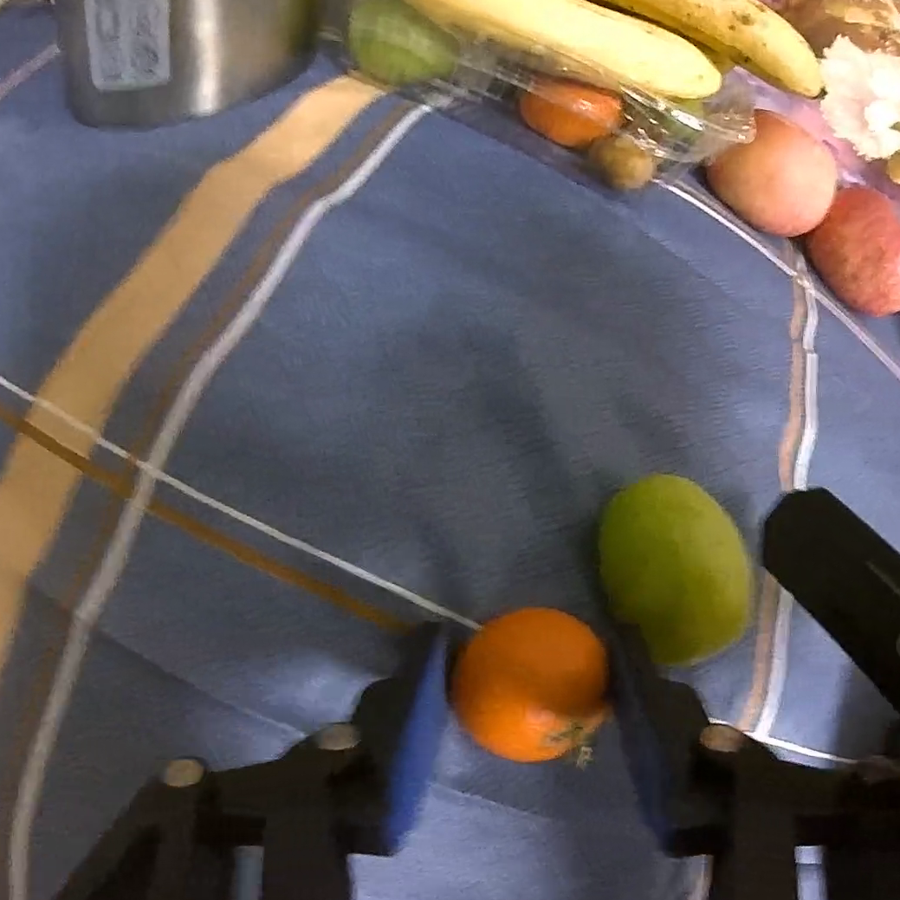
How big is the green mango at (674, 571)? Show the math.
Real size ≈ 5.0 cm
Endpoints: (636, 480), (710, 656)
Apparent size = √((710 − 636)² + (656 − 480)²) = 191 px
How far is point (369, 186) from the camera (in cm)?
15.4
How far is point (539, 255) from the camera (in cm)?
17.0
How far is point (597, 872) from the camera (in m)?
0.12
